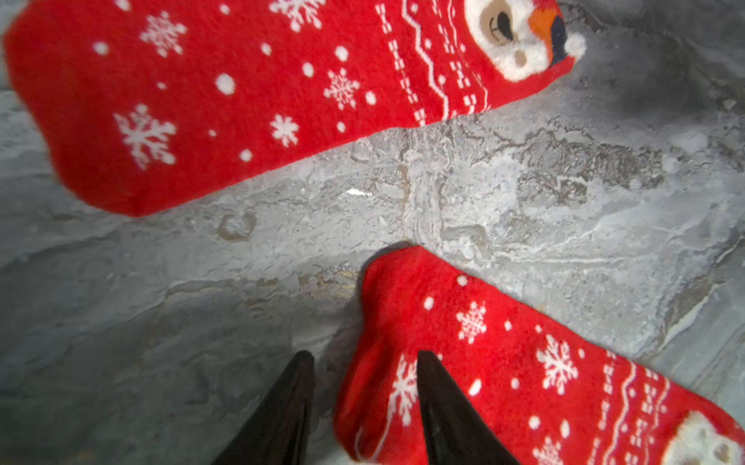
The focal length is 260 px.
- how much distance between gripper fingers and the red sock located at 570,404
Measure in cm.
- approximately 10.7 centimetres
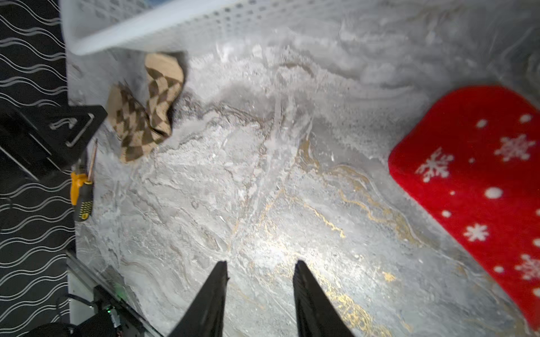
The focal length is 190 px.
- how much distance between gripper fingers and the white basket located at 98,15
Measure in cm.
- approximately 31.7 centimetres
